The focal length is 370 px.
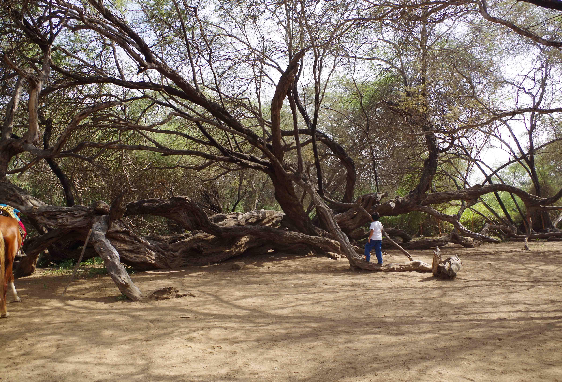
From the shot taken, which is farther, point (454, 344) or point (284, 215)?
point (284, 215)

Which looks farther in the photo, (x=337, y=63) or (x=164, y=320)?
(x=337, y=63)

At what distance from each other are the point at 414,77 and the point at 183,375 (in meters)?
11.0

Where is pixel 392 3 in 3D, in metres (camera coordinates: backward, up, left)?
(-5.97, 2.99, -1.79)

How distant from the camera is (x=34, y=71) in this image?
27.4 ft

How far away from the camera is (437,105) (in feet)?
34.0

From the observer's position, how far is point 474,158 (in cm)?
1150

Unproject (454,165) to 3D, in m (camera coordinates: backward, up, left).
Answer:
(-13.80, 0.93, -6.41)

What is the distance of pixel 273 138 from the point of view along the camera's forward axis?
8742 mm

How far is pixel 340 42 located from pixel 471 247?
7.37 metres

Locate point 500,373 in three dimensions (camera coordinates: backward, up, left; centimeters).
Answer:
(-286, -140, -168)

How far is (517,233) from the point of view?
14.1 m

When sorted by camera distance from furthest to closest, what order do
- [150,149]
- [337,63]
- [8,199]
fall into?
[337,63], [150,149], [8,199]

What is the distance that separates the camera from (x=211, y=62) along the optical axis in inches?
356

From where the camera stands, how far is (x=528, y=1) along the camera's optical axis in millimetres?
4559

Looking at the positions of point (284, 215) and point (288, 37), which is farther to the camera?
point (284, 215)

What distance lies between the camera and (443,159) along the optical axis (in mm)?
14602

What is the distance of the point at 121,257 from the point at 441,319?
5958 millimetres

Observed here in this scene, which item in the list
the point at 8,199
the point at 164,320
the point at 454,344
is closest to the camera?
the point at 454,344

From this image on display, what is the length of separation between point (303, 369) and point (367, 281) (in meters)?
3.97

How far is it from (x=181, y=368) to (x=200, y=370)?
18cm

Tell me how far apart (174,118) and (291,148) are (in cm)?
487

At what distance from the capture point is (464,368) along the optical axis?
2.96 meters
